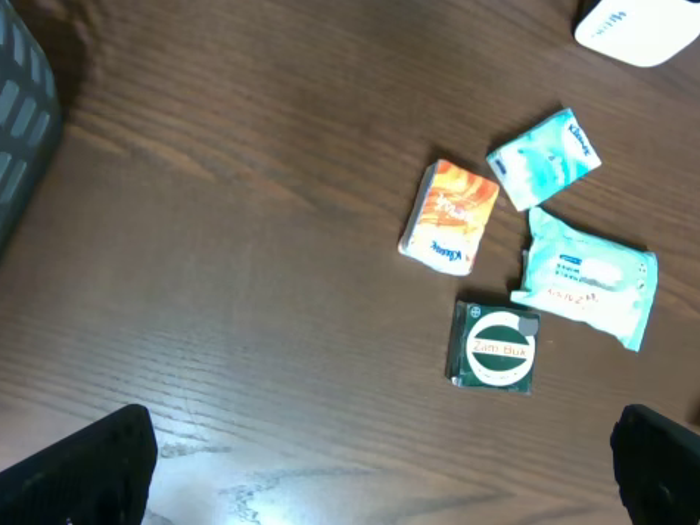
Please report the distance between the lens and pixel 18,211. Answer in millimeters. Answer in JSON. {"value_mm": 323}
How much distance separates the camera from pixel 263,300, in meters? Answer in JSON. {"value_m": 0.352}
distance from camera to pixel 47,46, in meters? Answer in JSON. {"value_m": 0.334}
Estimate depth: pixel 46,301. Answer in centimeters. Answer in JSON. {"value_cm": 33.0}
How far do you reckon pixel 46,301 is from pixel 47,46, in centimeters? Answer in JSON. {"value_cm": 17.2}
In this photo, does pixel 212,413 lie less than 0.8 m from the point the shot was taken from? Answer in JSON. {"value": true}
